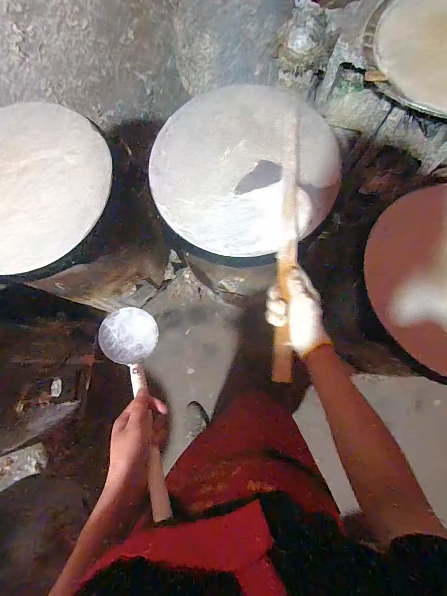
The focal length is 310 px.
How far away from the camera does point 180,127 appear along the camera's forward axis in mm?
627

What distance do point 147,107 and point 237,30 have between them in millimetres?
598

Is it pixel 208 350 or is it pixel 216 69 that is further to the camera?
pixel 208 350

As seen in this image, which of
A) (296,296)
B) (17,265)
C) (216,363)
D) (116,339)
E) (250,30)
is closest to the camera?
(296,296)

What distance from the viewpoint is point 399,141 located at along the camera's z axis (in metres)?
0.870

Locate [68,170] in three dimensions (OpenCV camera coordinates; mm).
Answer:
(-317, -261, 627)

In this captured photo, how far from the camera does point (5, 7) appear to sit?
798 millimetres

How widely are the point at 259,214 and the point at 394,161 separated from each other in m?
0.603

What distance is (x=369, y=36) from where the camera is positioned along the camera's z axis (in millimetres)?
727

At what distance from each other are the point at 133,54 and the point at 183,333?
3.450 feet

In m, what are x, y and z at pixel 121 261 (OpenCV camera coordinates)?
(-0.272, -0.096, 0.816)

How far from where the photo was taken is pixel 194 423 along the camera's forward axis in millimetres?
1299

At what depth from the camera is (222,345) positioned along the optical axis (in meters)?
1.361

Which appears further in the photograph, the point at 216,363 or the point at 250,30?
the point at 216,363

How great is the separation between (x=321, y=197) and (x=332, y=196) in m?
0.022

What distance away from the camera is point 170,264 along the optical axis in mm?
1057

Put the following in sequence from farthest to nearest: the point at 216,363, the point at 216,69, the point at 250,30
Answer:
1. the point at 216,363
2. the point at 216,69
3. the point at 250,30

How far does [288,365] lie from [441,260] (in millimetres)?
359

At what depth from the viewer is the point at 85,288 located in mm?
791

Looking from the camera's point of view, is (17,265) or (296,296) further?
(17,265)

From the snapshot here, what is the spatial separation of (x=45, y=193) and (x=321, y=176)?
0.548 m

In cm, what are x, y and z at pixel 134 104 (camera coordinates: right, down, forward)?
(-35.0, -76.5, 121.2)

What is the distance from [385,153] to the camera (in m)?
0.908
